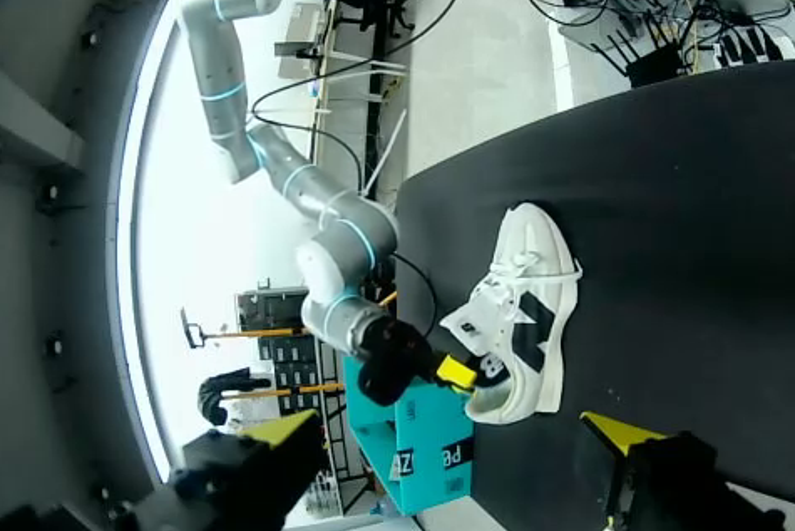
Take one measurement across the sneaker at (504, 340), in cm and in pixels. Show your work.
Real size ≈ 27.9 cm
Edges: (491, 422), (527, 204)
Size in the image = √((527 - 491)² + (422 - 204)²) = 221 px
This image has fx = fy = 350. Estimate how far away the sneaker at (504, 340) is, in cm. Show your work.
Depth = focal length · real size / size in the image = 350 · 27.9 / 221 = 44.2 cm
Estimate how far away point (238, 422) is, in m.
2.801
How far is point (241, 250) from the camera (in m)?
2.789
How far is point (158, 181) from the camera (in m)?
2.304
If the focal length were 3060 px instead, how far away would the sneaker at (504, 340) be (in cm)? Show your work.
Depth = focal length · real size / size in the image = 3060 · 27.9 / 221 = 386.3 cm
